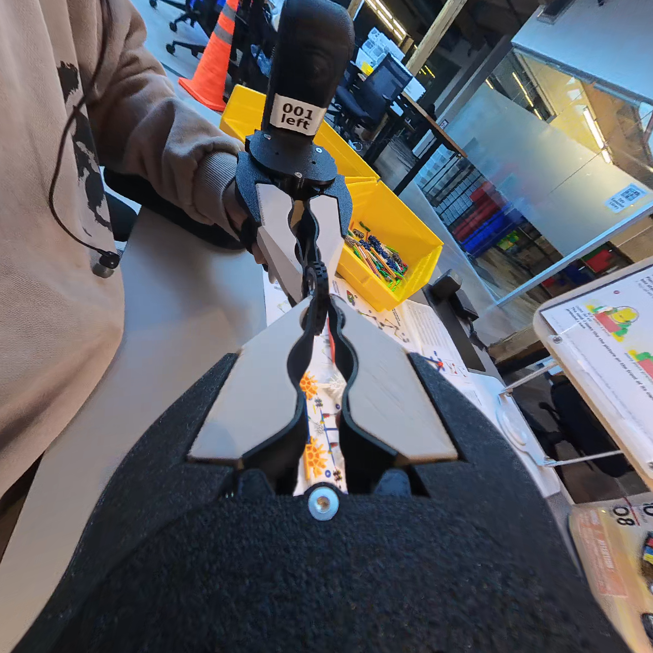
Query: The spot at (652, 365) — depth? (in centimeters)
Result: Around 39 centimeters.
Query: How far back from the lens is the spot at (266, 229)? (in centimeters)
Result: Around 18 centimeters.
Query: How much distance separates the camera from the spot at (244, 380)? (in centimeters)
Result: Around 8 centimeters.
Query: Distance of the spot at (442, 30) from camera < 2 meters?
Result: No.
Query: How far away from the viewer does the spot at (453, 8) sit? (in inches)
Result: Around 148 inches.
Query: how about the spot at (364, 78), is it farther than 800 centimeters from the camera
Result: No.
